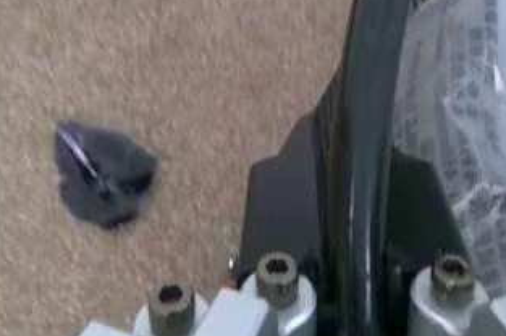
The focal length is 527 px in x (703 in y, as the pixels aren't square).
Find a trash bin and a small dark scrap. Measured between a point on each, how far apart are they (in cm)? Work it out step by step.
Trash bin: pixel (372, 81), depth ≈ 10.2 cm
Small dark scrap: pixel (102, 175), depth ≈ 32.9 cm
Difference across the image ≈ 13.5 cm
Depth difference = 32.9 - 10.2 = 22.7 cm
Total distance = √(difference across the image² + depth difference²) = √(13.5² + 22.7²) = 26.4 cm
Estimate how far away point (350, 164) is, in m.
0.101
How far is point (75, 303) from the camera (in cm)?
30.9
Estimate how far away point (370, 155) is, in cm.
10.1
